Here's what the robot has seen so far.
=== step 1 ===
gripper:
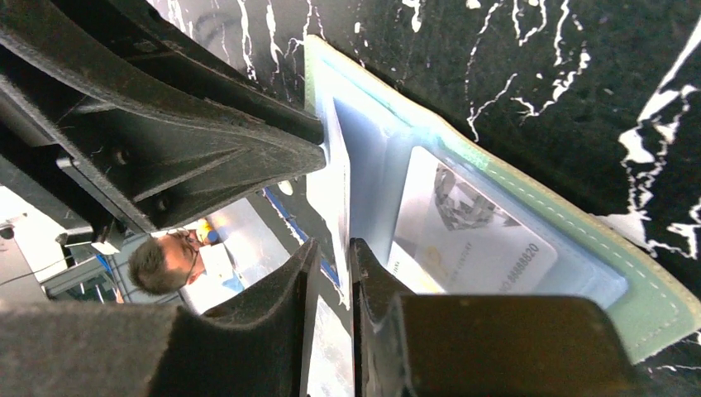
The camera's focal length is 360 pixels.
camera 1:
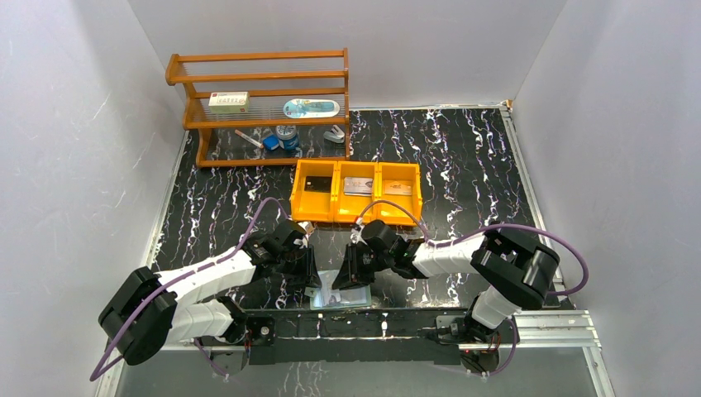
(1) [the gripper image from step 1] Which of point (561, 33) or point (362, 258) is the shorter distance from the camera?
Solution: point (561, 33)
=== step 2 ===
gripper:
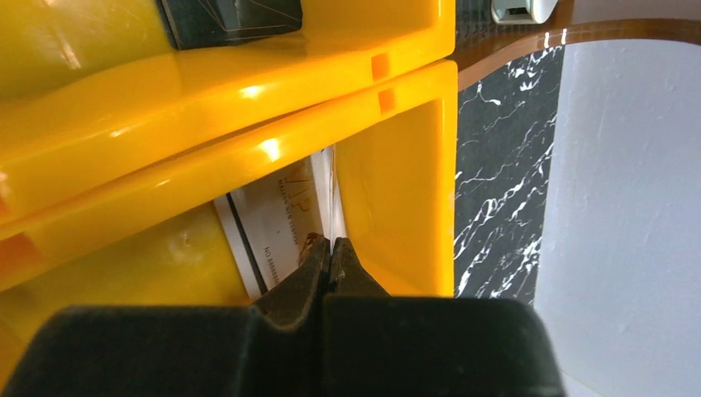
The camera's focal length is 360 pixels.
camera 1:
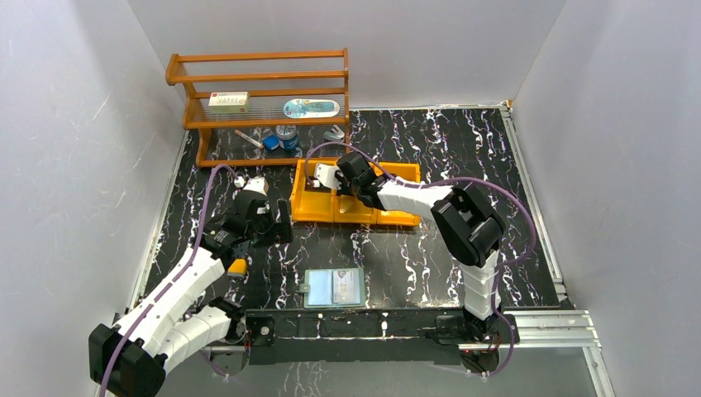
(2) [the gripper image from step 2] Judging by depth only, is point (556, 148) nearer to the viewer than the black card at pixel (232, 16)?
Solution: Nope
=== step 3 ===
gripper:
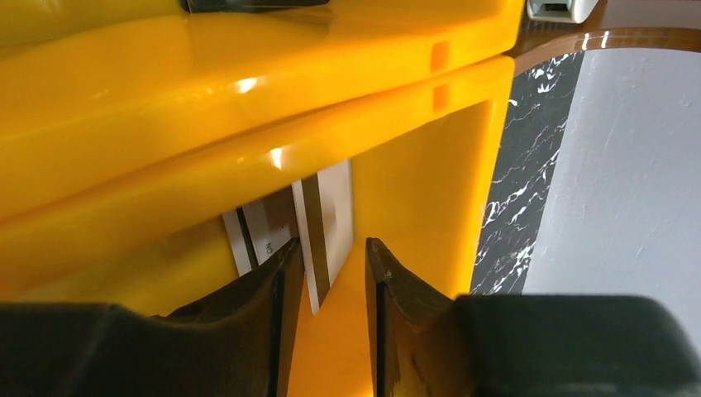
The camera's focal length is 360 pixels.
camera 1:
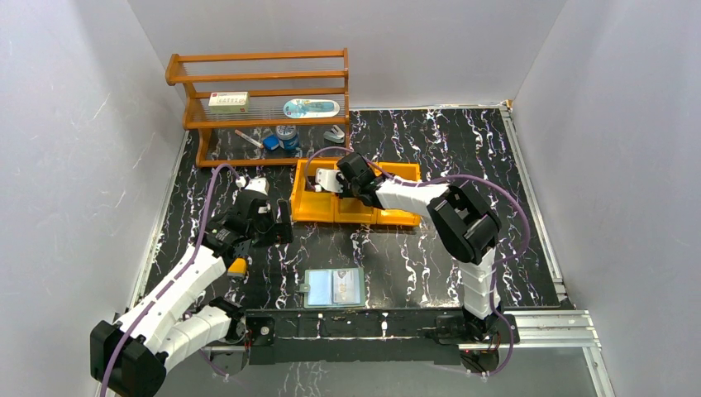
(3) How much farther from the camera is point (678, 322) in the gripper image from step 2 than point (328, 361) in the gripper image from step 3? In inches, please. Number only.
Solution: 10.3
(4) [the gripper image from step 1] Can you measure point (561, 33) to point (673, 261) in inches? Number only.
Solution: 2.2
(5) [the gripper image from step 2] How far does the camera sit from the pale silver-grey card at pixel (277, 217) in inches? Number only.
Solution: 6.8
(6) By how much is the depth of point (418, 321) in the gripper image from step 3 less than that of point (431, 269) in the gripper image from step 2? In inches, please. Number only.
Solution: 3.9
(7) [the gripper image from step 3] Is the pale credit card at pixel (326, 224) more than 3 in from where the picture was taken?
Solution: Yep
